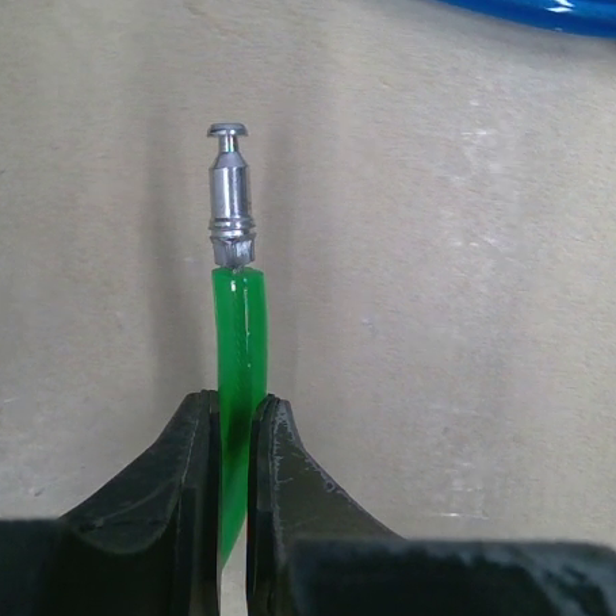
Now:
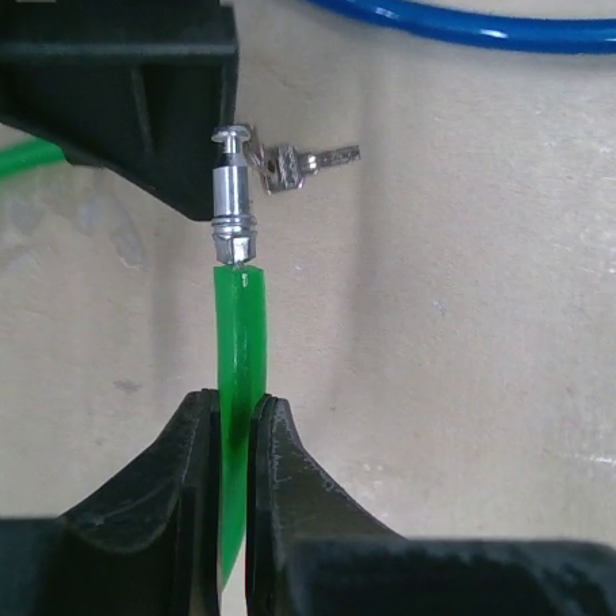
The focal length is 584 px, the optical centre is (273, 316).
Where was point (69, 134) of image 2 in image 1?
moved
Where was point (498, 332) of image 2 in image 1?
[439, 362]
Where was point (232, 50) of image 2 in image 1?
moved
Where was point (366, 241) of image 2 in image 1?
[283, 232]
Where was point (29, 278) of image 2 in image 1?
out of view
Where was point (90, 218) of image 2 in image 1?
out of view
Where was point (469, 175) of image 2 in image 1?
[416, 162]
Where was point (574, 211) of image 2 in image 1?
[533, 221]
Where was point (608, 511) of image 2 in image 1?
hidden
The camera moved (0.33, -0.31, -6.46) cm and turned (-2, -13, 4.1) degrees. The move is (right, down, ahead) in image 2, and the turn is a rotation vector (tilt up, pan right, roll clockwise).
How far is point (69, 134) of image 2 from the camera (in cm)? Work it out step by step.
In image 1: it moved, so can't triangulate
Estimated depth ≈ 16.4 cm
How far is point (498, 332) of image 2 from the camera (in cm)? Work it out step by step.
In image 1: (439, 362)
Lens distortion: small
Corrected for the turn = (439, 362) rotated by (2, 13, -4.1) degrees = (597, 327)
Parallax in x = 597 - 498 = 99 px
Pixels from centre = 597 - 273 = 324 px
Depth = (focal length * move right - pixels from centre * move ahead) / parallax = (584 * 0.33 - 324 * (-6.46)) / 99 = (192.72 - (-2093.04)) / 99 = 2285.76 / 99 = 23.1 cm
